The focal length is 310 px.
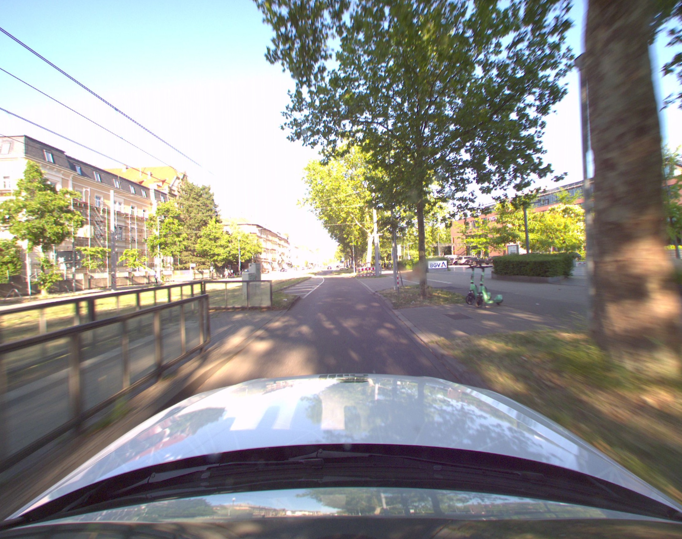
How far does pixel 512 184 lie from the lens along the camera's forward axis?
10.6 metres

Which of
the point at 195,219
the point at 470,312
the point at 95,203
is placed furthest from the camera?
the point at 195,219

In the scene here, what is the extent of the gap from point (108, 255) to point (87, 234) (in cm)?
541

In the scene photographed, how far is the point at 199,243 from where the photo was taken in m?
56.0

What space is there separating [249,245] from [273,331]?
250 ft

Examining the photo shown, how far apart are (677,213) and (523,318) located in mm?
25660

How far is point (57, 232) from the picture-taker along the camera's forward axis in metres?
23.2

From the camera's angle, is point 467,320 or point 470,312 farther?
point 470,312

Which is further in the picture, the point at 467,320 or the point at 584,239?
the point at 584,239

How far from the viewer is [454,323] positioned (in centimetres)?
692

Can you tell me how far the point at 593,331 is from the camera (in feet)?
11.1

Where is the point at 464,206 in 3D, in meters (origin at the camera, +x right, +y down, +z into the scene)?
(5.26, -2.67, 12.99)

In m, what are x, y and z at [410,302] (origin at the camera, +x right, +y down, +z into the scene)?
(2.31, 1.08, 10.24)

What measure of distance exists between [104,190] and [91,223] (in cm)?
602

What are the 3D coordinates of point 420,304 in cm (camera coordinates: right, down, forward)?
(252, 110, 975)

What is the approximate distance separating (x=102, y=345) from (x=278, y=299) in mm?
8020

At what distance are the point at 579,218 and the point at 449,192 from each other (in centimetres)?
3433

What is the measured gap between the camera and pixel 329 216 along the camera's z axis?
40372 millimetres

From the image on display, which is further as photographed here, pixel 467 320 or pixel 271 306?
pixel 271 306

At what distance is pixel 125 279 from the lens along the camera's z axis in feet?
129

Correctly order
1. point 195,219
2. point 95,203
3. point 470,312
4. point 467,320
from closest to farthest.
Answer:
point 467,320 → point 470,312 → point 95,203 → point 195,219

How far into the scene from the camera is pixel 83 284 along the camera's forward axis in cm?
3275

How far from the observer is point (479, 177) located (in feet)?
32.7
